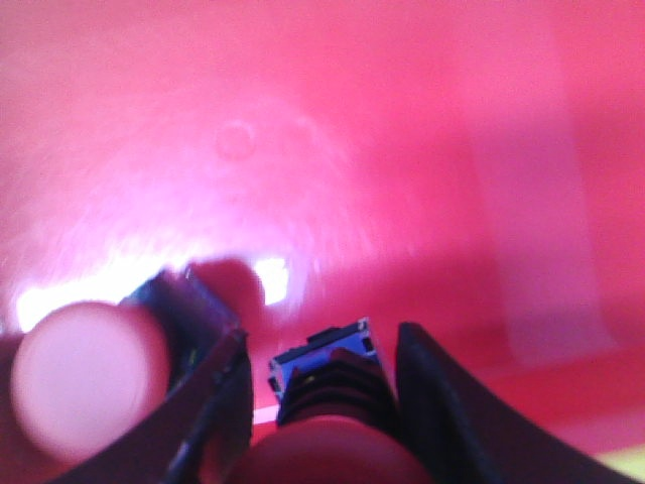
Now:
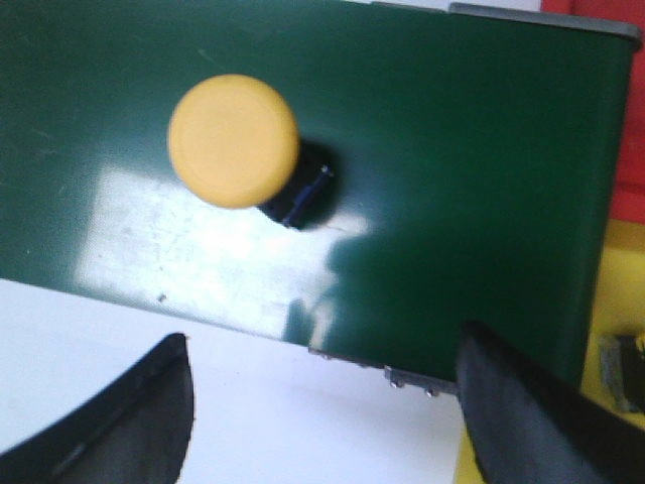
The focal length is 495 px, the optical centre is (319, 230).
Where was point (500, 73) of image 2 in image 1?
out of view
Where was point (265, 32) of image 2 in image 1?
out of view
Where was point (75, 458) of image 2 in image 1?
on the gripper
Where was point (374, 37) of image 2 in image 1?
out of view
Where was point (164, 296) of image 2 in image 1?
out of view
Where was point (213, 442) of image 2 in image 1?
out of view
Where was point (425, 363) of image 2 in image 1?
out of view
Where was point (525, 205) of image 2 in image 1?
out of view
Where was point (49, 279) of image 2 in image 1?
out of view
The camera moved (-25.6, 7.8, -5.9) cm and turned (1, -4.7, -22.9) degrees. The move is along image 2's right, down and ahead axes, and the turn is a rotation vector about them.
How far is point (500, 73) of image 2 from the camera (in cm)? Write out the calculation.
Match in image 1: out of view, so can't triangulate
Estimated depth ~ 20.6 cm
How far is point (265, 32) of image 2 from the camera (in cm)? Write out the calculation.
Match in image 1: out of view, so can't triangulate
Estimated depth ~ 21.7 cm
